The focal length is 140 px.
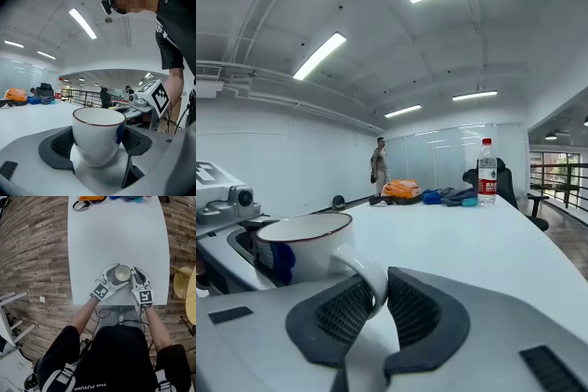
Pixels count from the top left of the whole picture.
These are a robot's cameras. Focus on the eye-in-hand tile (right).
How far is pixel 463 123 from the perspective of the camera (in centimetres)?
414.7

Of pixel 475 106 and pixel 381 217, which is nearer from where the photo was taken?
pixel 381 217

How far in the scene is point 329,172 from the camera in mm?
3876

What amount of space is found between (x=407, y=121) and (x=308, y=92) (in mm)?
3543

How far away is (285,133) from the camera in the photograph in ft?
8.877

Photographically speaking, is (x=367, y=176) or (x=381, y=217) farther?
(x=367, y=176)

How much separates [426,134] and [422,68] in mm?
2187

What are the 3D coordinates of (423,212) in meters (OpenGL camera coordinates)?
(0.101, -0.053, -0.451)

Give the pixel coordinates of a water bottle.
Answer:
(486, 166)

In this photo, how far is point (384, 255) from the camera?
9.05 inches

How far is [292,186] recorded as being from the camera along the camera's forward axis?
2981 mm

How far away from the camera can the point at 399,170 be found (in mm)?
5456

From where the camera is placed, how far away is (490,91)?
271.6 cm

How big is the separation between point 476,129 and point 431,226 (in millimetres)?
5042

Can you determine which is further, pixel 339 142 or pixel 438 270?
pixel 339 142

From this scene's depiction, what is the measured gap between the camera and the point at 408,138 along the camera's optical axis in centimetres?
511.7

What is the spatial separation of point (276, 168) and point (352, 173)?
7.934ft

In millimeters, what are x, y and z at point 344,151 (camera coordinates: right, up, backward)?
(-1547, 1480, -4309)
